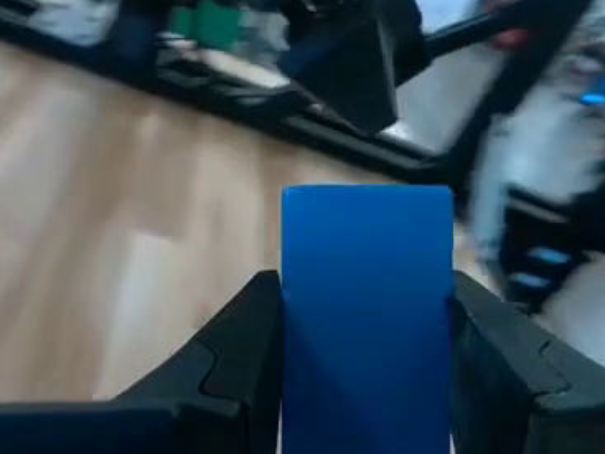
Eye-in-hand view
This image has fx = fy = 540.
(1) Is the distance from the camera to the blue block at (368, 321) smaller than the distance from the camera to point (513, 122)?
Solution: Yes.
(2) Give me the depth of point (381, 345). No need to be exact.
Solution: Roughly 4 inches.
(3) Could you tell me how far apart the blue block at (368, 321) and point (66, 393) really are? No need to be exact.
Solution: Roughly 8 inches.
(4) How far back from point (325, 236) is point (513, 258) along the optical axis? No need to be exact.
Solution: Roughly 23 inches.
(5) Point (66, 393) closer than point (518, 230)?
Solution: Yes.
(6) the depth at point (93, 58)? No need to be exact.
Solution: Roughly 19 inches.
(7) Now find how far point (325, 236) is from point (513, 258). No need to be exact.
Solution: Roughly 25 inches.
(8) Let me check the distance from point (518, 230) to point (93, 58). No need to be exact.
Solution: Roughly 20 inches.
